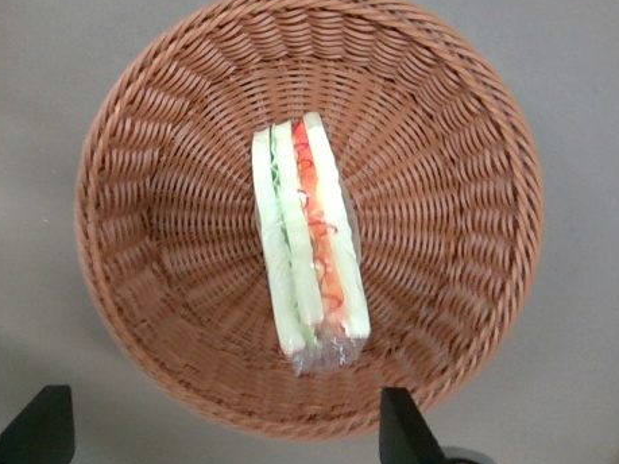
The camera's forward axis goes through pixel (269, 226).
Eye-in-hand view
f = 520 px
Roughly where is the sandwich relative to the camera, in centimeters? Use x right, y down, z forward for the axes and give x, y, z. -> 2.0, 0.5, 28.6
